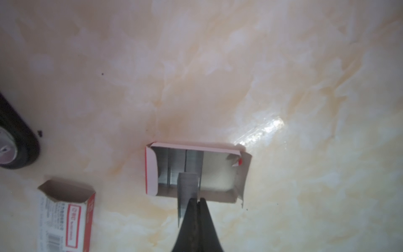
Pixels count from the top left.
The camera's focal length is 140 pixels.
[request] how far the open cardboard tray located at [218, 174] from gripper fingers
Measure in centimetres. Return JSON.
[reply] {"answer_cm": 3.1}
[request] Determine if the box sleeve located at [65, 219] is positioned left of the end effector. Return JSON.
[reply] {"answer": true}
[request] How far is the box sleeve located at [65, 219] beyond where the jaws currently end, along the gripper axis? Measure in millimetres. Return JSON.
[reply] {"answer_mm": 9}
